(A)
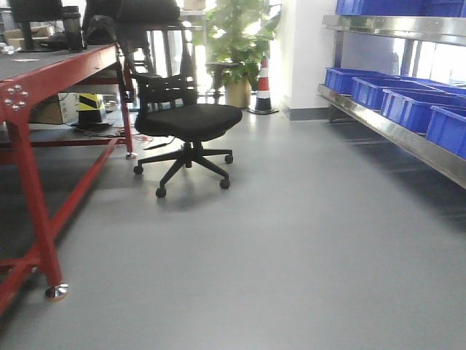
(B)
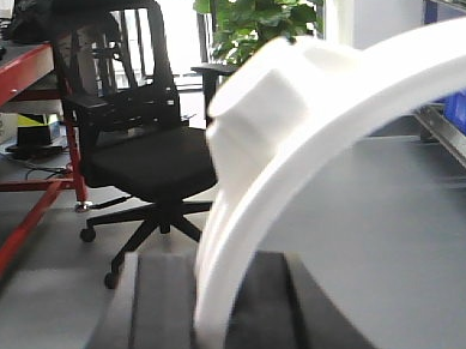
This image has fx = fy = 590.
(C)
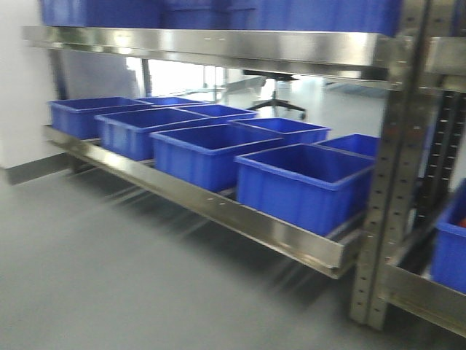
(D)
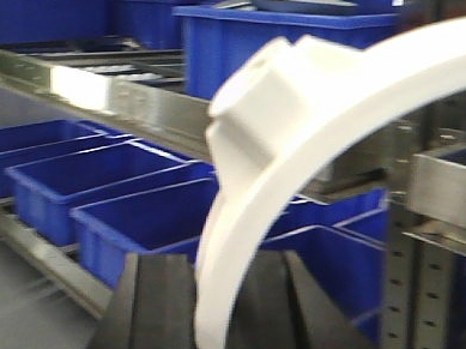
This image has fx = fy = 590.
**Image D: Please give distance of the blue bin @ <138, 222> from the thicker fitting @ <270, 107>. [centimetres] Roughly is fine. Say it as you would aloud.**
one hundred sixty-six centimetres

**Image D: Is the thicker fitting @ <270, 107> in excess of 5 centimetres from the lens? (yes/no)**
yes

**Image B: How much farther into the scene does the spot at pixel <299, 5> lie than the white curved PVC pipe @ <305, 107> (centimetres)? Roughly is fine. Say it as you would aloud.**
three hundred three centimetres

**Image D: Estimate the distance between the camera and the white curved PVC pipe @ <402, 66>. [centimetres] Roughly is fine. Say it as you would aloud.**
eight centimetres

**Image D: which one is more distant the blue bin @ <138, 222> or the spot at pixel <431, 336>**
the blue bin @ <138, 222>

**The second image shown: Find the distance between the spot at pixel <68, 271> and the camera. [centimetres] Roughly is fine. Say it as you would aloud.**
two hundred thirteen centimetres

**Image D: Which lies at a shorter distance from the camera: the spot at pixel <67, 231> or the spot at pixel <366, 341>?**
the spot at pixel <366, 341>

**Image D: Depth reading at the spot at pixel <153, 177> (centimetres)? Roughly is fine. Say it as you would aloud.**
one hundred eighty-nine centimetres

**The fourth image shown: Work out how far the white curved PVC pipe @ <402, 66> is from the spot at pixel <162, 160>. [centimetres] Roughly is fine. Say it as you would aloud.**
two hundred centimetres

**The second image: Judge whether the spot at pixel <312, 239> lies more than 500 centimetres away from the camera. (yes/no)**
no

